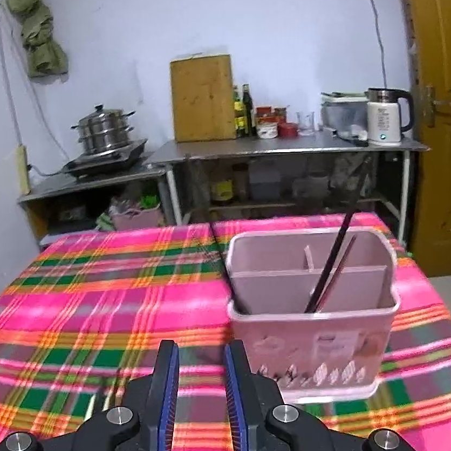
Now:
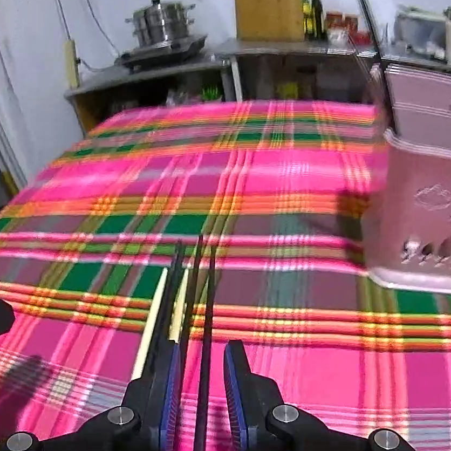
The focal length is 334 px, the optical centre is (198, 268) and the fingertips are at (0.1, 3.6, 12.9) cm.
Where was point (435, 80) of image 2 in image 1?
[281, 235]
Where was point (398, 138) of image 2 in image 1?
[233, 310]
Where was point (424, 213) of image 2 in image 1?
[265, 355]
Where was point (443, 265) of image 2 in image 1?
[294, 384]
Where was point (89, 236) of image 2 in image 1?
[39, 366]
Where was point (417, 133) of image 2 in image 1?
[257, 296]
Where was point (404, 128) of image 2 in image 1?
[244, 295]
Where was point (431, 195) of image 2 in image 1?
[267, 343]
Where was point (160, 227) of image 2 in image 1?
[90, 360]
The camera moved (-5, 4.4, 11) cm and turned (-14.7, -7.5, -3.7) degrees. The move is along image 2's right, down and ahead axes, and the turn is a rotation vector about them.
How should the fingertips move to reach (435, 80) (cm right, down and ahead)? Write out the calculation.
Match in image 1: (281, 235)
Lens distortion: too large to triangulate
Depth by eye: about 17.9 cm
Right of the camera: about 18.6 cm
Down from the camera: about -14.8 cm
From the fingertips = (right, down, depth) - fingertips = (18.6, -14.8, 17.9) - (0.1, 3.6, 12.9) = (18.5, -18.4, 5.0) cm
Would the fingertips close on that exact spot? no
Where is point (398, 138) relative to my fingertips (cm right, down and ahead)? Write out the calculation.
Match in image 1: (233, 310)
Lens distortion: too large to triangulate
Depth by eye: about 16.5 cm
Right of the camera: about 12.2 cm
Down from the camera: about -8.0 cm
From the fingertips = (right, down, depth) - fingertips = (12.2, -8.0, 16.5) - (0.1, 3.6, 12.9) = (12.1, -11.6, 3.6) cm
Would the fingertips close on that exact spot? no
